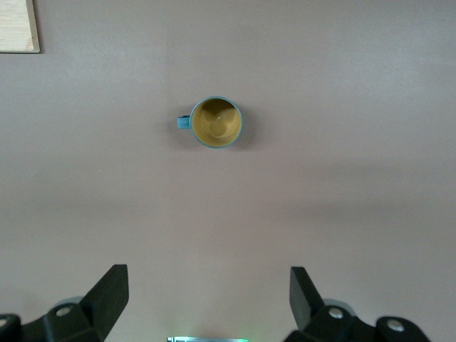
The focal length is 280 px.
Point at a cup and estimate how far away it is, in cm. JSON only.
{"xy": [214, 121], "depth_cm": 52.4}
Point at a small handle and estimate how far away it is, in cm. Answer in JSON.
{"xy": [182, 121], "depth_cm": 49.4}
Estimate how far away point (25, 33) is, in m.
0.487
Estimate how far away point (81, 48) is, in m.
0.496
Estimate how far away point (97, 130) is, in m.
0.534
